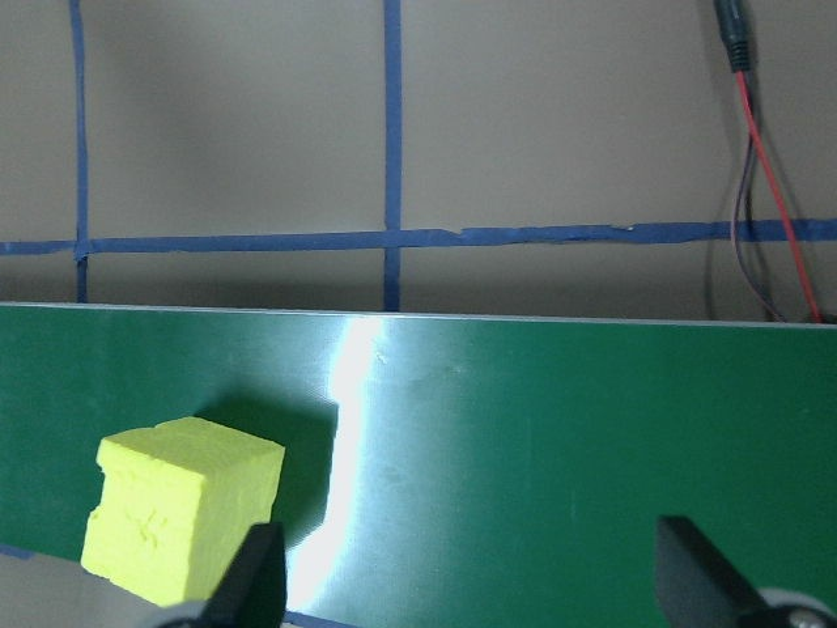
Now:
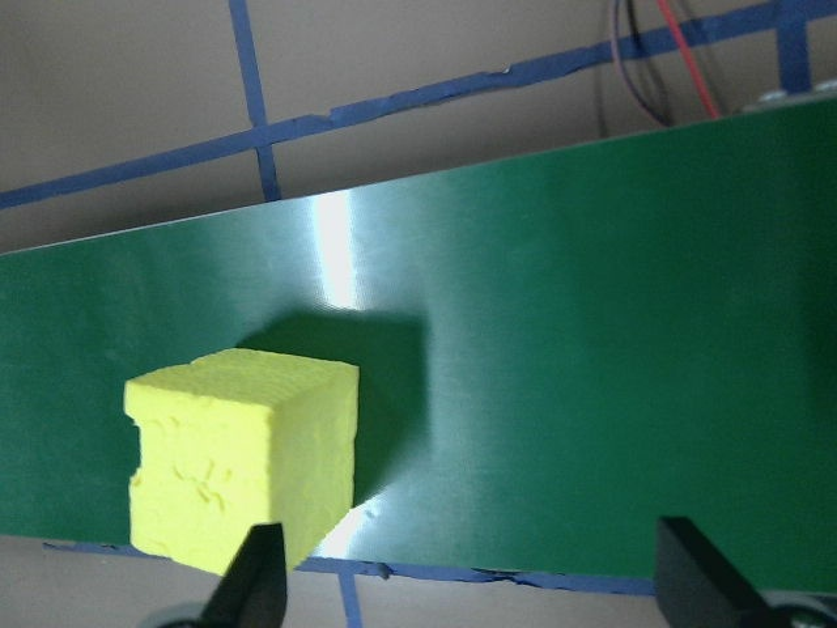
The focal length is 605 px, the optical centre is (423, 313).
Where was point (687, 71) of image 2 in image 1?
[790, 260]
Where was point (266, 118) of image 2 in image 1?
[400, 224]
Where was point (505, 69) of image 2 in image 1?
[629, 227]
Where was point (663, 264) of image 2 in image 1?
[775, 437]
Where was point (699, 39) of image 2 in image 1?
[804, 236]
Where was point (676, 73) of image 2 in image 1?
[781, 261]
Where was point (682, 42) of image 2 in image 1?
[791, 236]
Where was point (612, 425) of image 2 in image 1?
hidden
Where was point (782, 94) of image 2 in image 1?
out of view
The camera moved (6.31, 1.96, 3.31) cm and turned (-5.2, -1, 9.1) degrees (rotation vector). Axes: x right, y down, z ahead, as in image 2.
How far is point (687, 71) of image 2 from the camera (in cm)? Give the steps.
Same point in image 1: (790, 260)
Lens distortion: small
With the camera's turn undone = (790, 260) rotated by (5.2, 1, -9.1) degrees = (793, 143)
Parallax in x = 793 - 687 = 106 px
Pixels from centre = 793 - 423 = 370 px
Depth = (focal length * move right - pixels from centre * move ahead) / parallax = (605 * 6.31 - 370 * 3.31) / 106 = (3817.55 - 1224.7) / 106 = 2592.85 / 106 = 24.5 cm
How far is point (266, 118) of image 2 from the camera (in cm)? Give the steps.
Same point in image 1: (400, 224)
Lens distortion: small
With the camera's turn undone = (400, 224) rotated by (5.2, 1, -9.1) degrees = (392, 171)
Parallax in x = 392 - 266 = 126 px
Pixels from centre = 392 - 423 = -31 px
Depth = (focal length * move right - pixels from centre * move ahead) / parallax = (605 * 6.31 - (-31) * 3.31) / 126 = (3817.55 - (-102.61)) / 126 = 3920.16 / 126 = 31.1 cm
